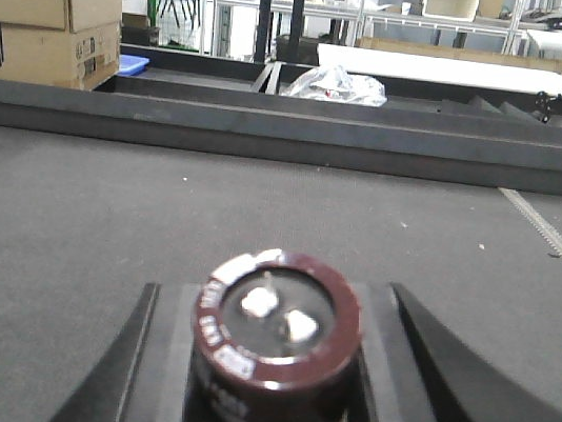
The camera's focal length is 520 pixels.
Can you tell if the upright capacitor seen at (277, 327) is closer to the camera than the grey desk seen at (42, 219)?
Yes.
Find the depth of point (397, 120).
Around 105 centimeters.
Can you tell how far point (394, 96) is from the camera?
Around 174 centimeters.
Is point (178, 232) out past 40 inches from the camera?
No.
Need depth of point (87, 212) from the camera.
Around 61 centimeters.
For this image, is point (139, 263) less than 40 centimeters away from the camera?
No.
